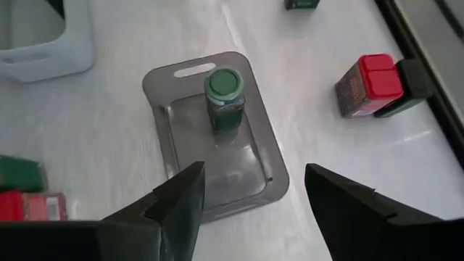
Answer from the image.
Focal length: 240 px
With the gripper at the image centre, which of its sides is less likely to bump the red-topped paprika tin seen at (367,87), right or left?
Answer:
left
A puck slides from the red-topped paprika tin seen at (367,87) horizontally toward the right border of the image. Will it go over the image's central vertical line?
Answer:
no
